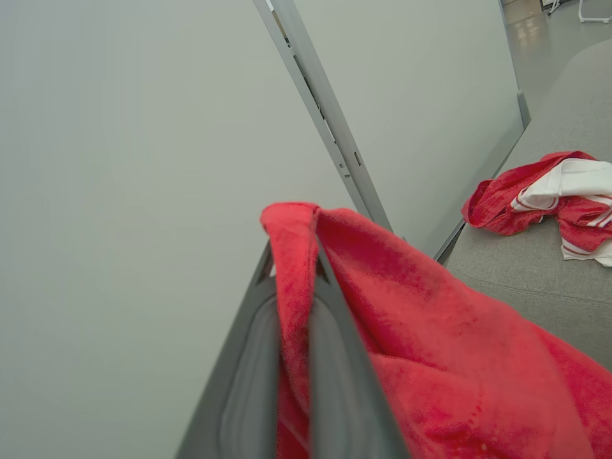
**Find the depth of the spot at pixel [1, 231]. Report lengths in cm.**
Somewhere near 35.7 centimeters.

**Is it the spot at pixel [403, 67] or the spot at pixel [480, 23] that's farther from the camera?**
The farther one is the spot at pixel [480, 23].

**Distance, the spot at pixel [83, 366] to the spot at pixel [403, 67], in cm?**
Roughly 94.1 centimeters in a straight line.

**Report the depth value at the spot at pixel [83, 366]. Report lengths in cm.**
Around 42.6 centimeters.

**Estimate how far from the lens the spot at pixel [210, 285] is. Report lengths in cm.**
It's 54.5 centimeters away.

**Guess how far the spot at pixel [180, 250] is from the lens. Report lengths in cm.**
Its depth is about 51.0 centimeters.

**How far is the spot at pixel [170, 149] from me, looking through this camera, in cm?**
Roughly 48.6 centimeters.

